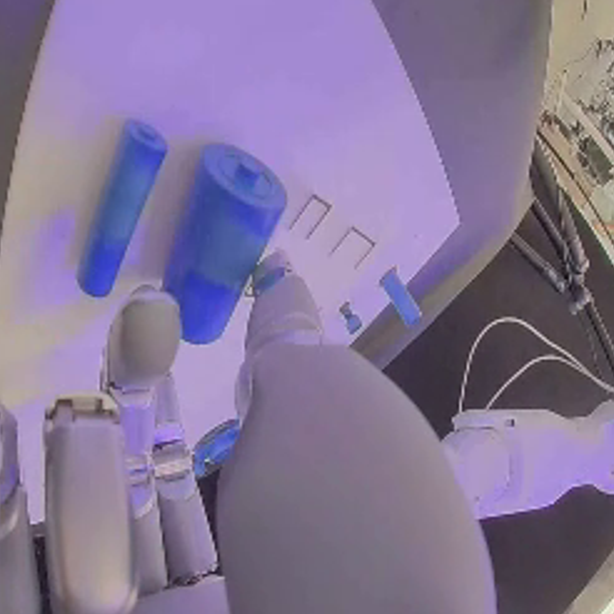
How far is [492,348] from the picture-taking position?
2.473 feet

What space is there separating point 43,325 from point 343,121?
151 millimetres

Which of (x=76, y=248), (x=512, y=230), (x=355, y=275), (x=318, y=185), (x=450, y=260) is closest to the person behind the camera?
(x=76, y=248)

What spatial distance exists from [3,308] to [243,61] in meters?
0.11

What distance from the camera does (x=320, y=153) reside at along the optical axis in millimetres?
158

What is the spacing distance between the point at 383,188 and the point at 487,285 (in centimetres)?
66.9

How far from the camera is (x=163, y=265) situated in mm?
137

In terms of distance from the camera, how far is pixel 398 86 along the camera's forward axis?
0.529 feet

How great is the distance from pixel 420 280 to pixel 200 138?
1.242ft

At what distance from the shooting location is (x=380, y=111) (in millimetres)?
165

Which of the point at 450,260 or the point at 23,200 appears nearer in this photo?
the point at 23,200

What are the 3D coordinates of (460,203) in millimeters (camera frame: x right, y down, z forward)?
(160, -88, 339)

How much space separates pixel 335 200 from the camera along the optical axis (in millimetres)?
193

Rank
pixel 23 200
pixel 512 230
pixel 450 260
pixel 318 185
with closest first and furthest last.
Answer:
pixel 23 200
pixel 318 185
pixel 450 260
pixel 512 230

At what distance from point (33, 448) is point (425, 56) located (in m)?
0.28

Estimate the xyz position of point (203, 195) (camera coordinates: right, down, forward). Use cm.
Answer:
(-3.2, -3.0, 10.5)

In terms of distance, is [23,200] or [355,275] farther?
[355,275]

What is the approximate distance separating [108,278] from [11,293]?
39mm

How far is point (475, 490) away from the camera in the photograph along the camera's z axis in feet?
1.23

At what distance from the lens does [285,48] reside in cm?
11.0

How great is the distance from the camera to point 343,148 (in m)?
0.17

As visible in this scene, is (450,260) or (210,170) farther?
(450,260)

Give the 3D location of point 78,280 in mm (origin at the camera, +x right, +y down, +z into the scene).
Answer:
(-78, -10, 100)
